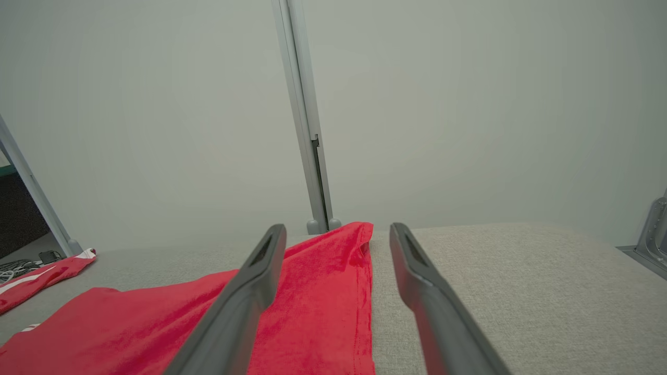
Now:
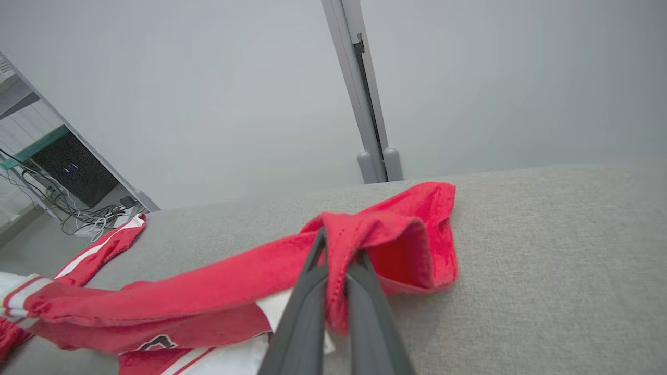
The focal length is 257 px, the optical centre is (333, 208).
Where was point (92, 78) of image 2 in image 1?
[73, 127]
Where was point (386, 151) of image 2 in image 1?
[331, 221]
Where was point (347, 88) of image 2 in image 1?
[304, 169]
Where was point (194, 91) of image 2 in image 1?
[172, 154]
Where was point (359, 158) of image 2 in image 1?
[308, 225]
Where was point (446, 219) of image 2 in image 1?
[366, 243]
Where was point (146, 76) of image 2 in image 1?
[129, 135]
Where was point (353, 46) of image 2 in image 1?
[311, 141]
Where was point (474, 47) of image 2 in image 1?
[392, 153]
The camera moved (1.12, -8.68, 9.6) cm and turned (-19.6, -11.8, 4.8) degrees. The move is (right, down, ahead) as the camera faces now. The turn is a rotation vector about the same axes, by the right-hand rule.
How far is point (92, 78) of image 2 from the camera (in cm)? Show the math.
Same point in image 1: (73, 127)
Lens distortion: too large to triangulate
Depth by eye ~ 68.8 cm
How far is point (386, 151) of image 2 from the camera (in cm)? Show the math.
Same point in image 1: (331, 221)
Lens distortion: small
With the camera's turn undone = (331, 221) rotated by (19.6, 11.8, -4.8) degrees = (383, 128)
Disparity in y = 128 - 151 = -23 px
Pixels from centre = 128 - 208 = -80 px
Depth = (focal length * move down - pixels from centre * move ahead) / disparity = (257 * (-8.68) - (-80) * 9.6) / (-23) = (-2230.76 - (-768)) / (-23) = -1462.76 / (-23) = 63.6 cm
